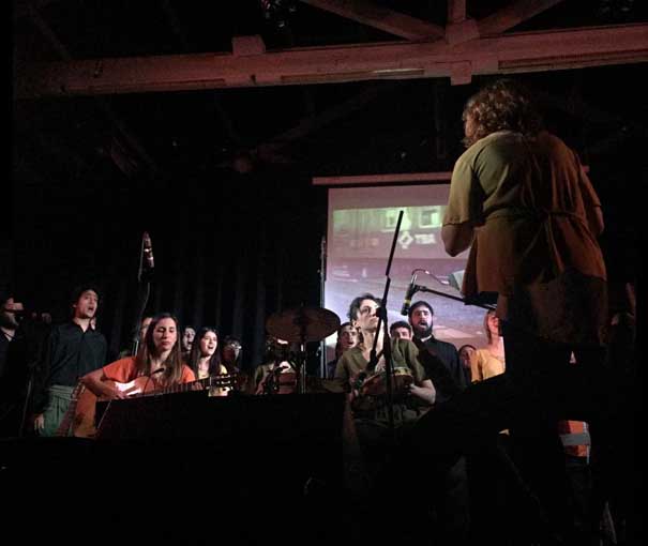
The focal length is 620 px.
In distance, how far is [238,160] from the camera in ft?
27.6

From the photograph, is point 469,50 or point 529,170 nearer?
point 529,170

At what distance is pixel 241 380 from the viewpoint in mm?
3730

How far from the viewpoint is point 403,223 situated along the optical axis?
7805mm

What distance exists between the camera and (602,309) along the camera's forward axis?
1.73 metres

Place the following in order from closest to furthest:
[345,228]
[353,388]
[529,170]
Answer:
1. [529,170]
2. [353,388]
3. [345,228]

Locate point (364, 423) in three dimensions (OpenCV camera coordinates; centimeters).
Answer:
(23, 86, 357)

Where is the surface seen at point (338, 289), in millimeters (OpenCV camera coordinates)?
(182, 201, 7551)

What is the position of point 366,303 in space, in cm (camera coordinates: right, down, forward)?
(41, 29, 593)

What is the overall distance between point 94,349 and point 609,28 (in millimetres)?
5448

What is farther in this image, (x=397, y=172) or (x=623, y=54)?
(x=397, y=172)

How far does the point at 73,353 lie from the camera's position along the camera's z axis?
5.95 m

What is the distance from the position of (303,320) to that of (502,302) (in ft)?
10.4

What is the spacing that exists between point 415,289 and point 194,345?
3133 mm

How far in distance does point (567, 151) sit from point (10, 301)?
18.9 ft

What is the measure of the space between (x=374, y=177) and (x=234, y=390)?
497cm

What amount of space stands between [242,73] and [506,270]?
14.5ft

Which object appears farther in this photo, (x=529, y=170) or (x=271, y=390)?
(x=271, y=390)

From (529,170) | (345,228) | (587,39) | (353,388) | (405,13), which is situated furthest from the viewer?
(345,228)

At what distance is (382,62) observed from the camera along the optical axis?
5469 millimetres

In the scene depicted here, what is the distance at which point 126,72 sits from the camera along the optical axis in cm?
578

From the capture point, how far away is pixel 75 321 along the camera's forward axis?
20.1 ft

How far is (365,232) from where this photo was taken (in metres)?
7.79
